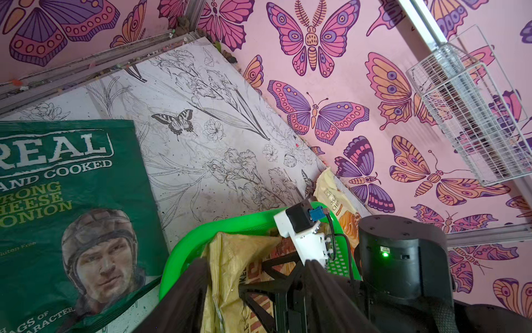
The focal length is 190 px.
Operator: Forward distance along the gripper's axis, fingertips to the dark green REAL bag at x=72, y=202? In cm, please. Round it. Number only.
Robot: 13
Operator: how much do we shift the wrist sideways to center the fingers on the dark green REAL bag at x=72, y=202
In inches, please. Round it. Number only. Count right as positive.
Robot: -9
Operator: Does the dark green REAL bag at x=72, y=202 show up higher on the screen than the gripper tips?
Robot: yes
